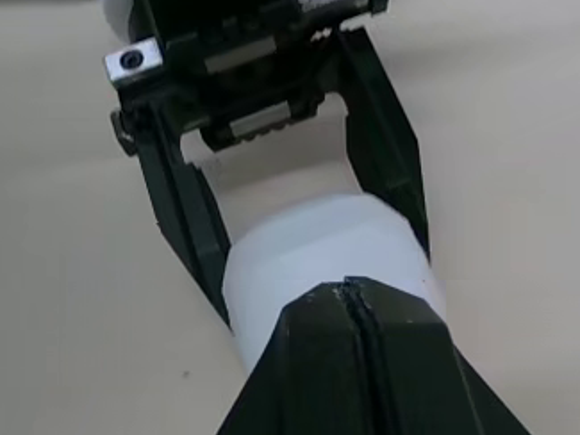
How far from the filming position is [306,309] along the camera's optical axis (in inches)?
3.09

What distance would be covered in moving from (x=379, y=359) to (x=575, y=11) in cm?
25.9

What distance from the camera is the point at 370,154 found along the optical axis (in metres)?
0.198

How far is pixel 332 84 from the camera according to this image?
0.209 m

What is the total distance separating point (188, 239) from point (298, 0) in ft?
0.226

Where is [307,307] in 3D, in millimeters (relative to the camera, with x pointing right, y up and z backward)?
(2, -10, -78)

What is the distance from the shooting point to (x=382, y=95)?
0.195m

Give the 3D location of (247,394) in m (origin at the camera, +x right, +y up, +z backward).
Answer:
(-0.004, -0.018, -0.071)

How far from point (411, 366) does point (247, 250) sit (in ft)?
0.302

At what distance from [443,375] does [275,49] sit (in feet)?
0.459

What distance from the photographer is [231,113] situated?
0.208 m

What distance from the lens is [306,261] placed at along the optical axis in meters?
0.145

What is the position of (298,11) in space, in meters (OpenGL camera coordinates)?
(0.002, 0.053, -0.181)

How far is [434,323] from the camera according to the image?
7.4cm

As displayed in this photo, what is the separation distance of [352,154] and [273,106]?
0.028 m

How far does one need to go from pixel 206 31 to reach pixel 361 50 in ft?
0.146

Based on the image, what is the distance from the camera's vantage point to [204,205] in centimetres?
18.9

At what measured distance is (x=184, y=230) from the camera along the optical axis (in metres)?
0.187
